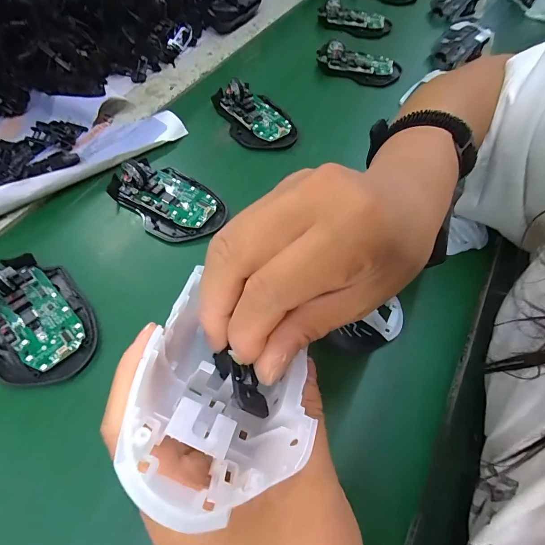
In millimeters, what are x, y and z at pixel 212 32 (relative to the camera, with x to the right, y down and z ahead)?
(-88, -348, 519)

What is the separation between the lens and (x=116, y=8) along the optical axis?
18.30 inches

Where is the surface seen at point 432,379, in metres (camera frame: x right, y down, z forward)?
(0.129, 0.087, 0.267)

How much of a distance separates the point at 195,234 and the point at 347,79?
1.083 feet

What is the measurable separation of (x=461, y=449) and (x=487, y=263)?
18.1 centimetres

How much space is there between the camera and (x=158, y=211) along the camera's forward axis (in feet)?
1.052

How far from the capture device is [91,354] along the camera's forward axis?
25.4cm

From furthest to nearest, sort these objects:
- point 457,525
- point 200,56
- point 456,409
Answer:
point 200,56 > point 456,409 > point 457,525

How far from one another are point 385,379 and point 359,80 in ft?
1.325

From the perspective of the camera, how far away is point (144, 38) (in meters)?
0.465

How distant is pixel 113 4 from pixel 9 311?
1.400ft

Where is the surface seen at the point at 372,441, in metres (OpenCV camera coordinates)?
(0.077, 0.131, 0.253)

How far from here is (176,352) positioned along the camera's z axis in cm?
14.7

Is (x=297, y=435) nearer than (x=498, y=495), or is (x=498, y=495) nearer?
(x=297, y=435)

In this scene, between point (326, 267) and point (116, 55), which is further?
point (116, 55)

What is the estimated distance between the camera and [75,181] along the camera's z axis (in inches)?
13.26

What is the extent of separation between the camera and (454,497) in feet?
0.719

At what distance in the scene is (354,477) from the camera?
240mm

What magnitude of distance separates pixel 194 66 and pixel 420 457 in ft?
1.693

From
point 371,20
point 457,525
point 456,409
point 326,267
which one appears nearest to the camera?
point 326,267

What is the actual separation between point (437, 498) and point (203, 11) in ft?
2.131

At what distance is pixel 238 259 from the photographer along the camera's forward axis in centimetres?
12.0

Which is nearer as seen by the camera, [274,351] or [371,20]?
[274,351]
